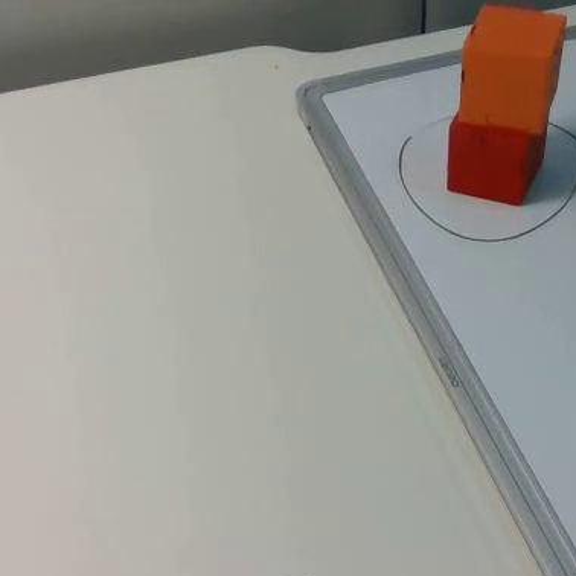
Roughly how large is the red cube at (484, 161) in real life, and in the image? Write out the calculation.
Real size ≈ 5.7 cm
Opposite edges: (448, 155), (536, 170)
Apparent size = √((536 − 448)² + (170 − 155)²) = 89 px
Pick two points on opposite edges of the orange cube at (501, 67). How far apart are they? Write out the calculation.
Real size ≈ 5.6 cm
Opposite edges: (462, 62), (558, 75)
Apparent size = √((558 − 462)² + (75 − 62)²) = 97 px
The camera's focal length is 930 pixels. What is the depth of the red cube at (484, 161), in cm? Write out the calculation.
Distance = focal length × real size / apparent size = 930 × 5.7 / 89 = 59.6 cm
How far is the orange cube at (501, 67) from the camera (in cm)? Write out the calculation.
Distance = focal length × real size / apparent size = 930 × 5.6 / 97 = 53.7 cm
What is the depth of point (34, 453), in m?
0.485
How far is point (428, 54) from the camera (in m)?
0.728
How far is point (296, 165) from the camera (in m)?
0.641
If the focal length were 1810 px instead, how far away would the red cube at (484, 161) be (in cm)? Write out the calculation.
Distance = focal length × real size / apparent size = 1810 × 5.7 / 89 = 115.9 cm
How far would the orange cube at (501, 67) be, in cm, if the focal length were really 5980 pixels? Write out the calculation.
Distance = focal length × real size / apparent size = 5980 × 5.6 / 97 = 345.2 cm
